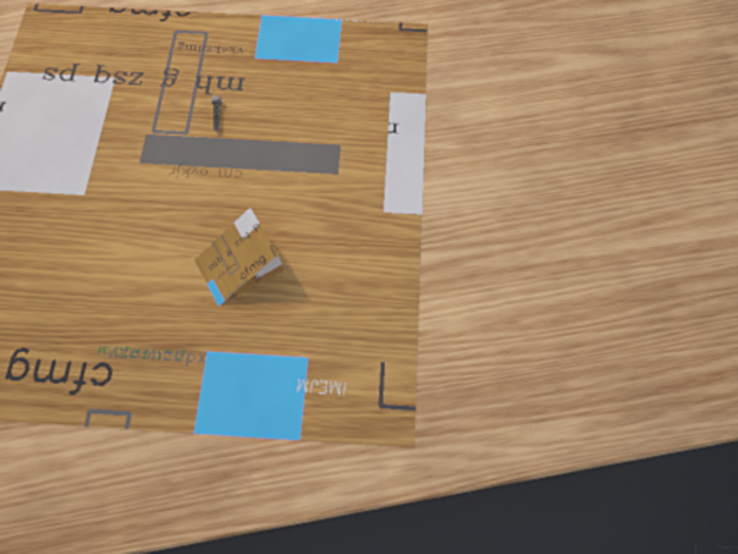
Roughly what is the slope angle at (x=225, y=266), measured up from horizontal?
around 30°

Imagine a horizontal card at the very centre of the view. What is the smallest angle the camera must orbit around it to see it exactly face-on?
around 20°

